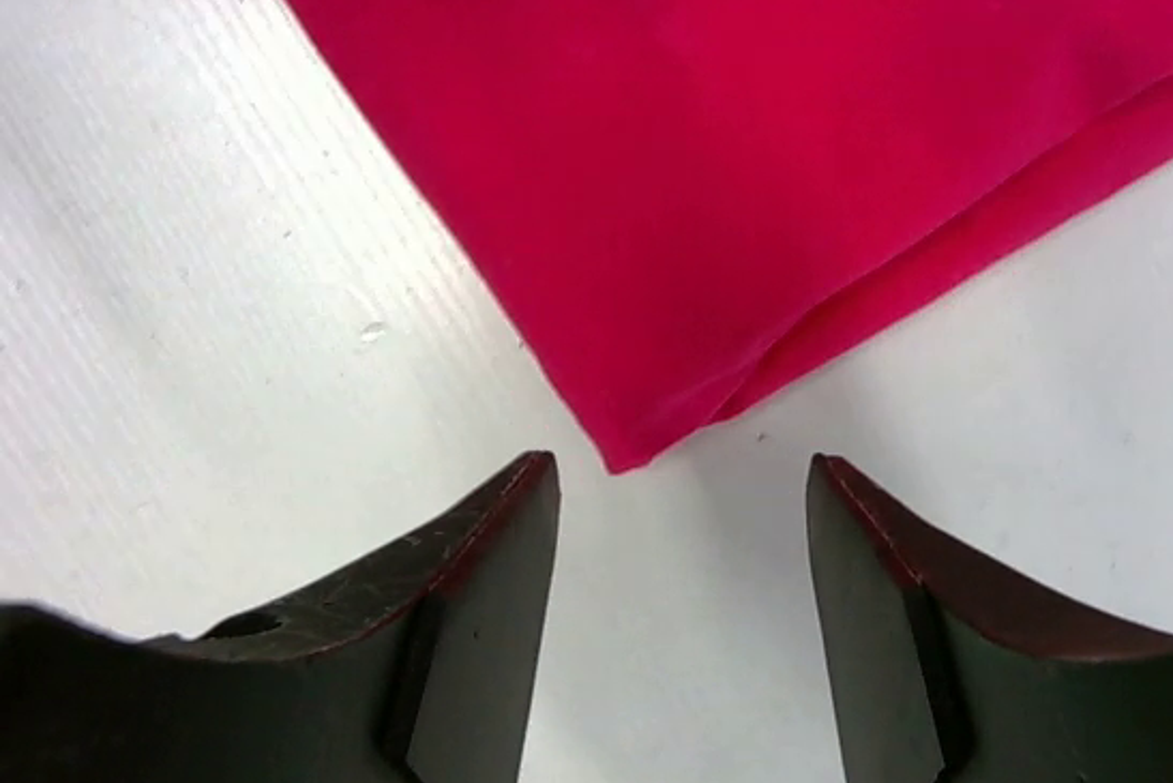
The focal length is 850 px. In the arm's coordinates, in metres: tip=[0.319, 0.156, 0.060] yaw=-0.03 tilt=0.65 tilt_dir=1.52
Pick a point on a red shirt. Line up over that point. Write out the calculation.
Red shirt: pixel (773, 78)
Where the gripper would land: (678, 399)
Error right in the image ≈ 0.021 m
Error up in the image ≈ 0.071 m
Image right, in the arm's axes = (cos(yaw), sin(yaw)) = (cos(-0.03), sin(-0.03)) = (1.000, -0.030)
Image up, in the arm's axes = (-sin(yaw), cos(yaw)) = (0.030, 1.000)
Move = error right × image right + error up × image up = 0.021 × (1.000, -0.030) + 0.071 × (0.030, 1.000) = (0.023, 0.070) m
New position = tip + move = (0.319, 0.156) + (0.023, 0.070) = (0.342, 0.226) m
Length of the move = √(0.023² + 0.070²) = 0.074 m
Already lined up (within 0.02 m)? 0.074 ≥ 0.02, so no
